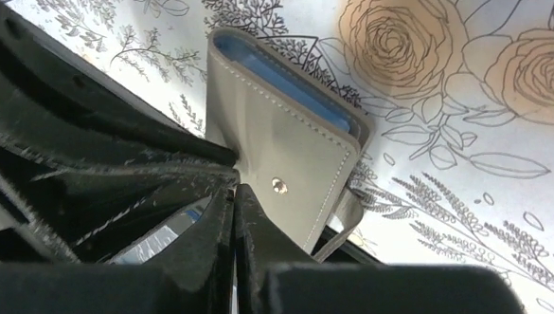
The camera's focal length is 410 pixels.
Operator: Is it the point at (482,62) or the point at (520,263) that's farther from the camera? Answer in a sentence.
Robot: Of the point at (482,62) and the point at (520,263), the one farther from the camera is the point at (520,263).
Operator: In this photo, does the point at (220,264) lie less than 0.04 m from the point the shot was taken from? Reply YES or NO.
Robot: NO
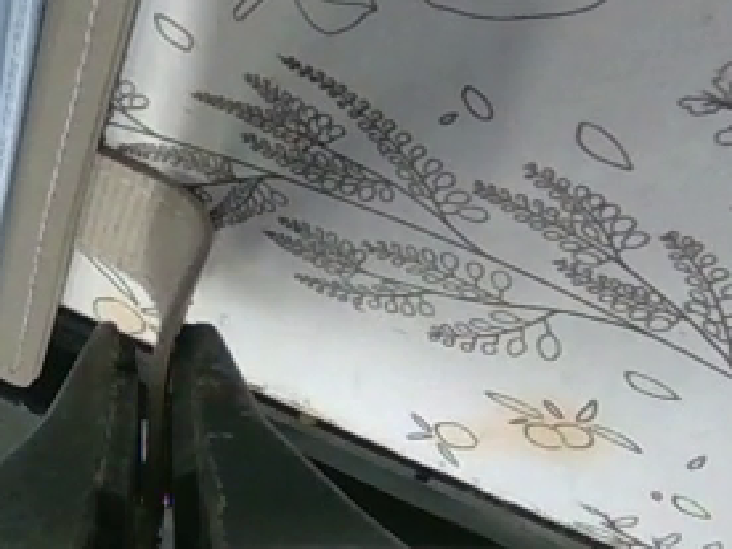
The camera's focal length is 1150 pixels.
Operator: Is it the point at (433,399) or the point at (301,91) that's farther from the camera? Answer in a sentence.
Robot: Of the point at (433,399) and the point at (301,91), the one farther from the camera is the point at (433,399).
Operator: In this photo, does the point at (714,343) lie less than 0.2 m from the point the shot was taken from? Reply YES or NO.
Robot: YES
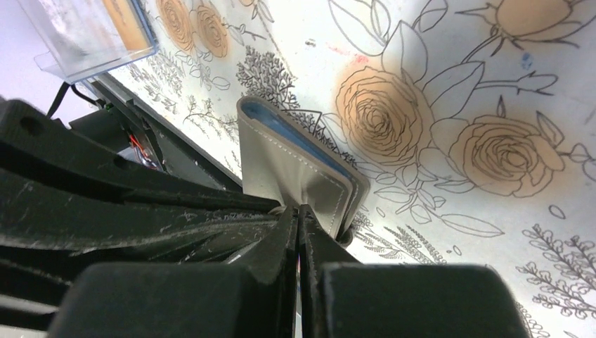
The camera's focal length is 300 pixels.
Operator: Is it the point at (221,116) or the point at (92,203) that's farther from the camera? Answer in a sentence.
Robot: Of the point at (221,116) and the point at (92,203), the one farther from the camera is the point at (221,116).
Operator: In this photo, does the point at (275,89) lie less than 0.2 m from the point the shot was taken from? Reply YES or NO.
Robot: YES
